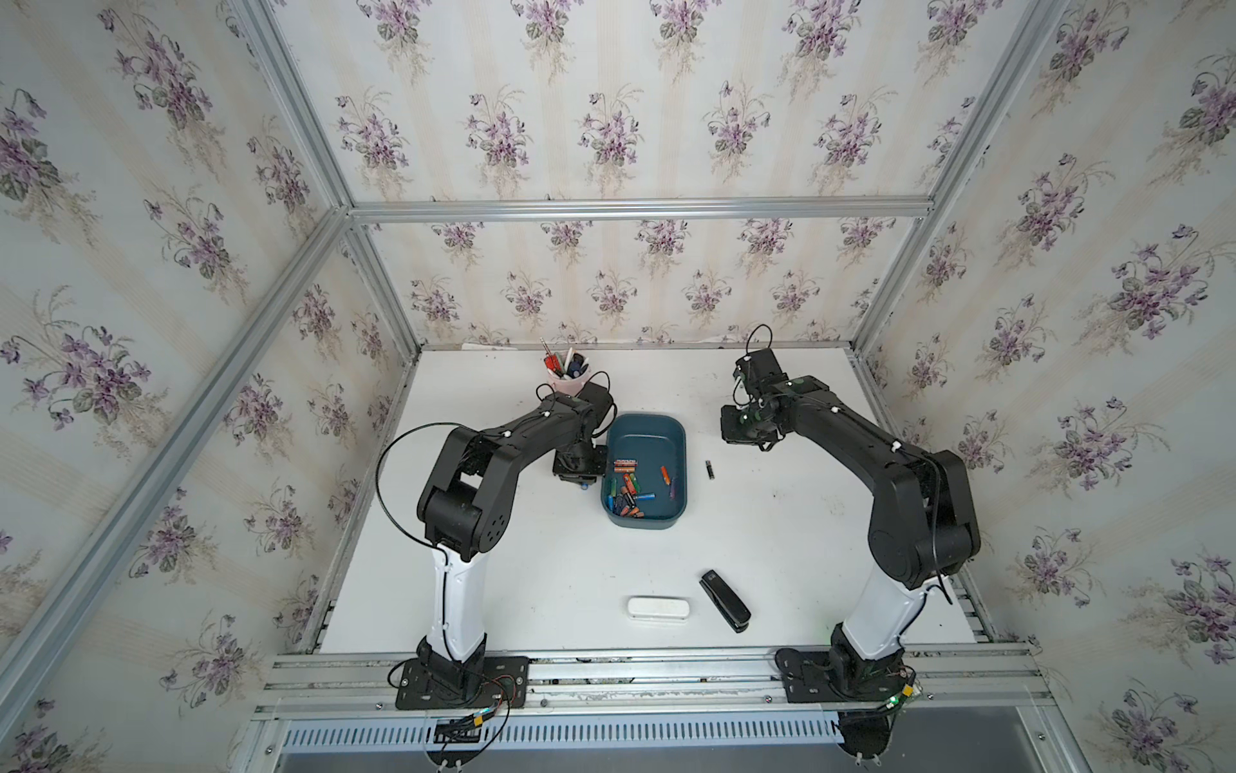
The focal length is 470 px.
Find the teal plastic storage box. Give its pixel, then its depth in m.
(661, 470), 0.987 m
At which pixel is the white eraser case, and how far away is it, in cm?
(661, 608), 79.0 cm
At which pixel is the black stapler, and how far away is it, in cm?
(725, 601), 79.3 cm
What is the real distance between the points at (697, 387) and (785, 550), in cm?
43.0
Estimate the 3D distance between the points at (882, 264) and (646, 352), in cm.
59.2
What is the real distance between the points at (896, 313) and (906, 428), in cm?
27.8
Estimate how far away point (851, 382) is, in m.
1.180
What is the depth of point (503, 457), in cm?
54.1
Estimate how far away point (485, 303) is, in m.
1.174
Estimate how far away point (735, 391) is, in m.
0.842
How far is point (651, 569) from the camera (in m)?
0.867
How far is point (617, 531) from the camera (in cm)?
91.7
